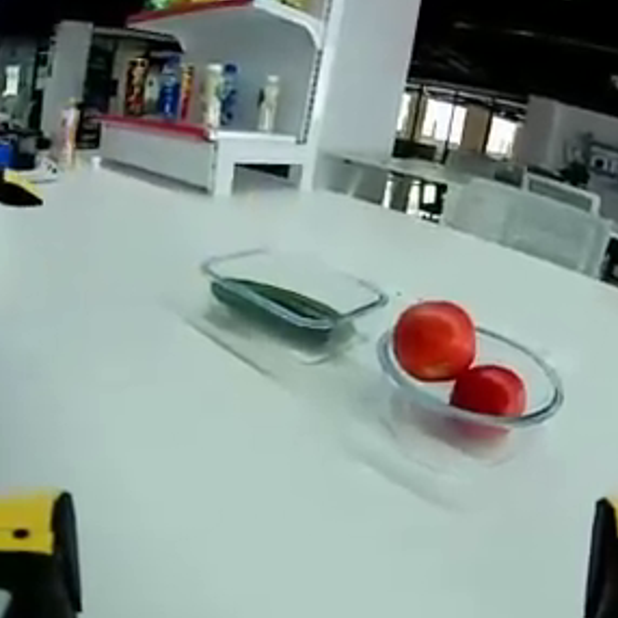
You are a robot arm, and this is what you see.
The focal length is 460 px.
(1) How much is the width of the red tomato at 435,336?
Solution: ~7.0cm
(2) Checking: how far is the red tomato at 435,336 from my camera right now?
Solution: ~37.6cm
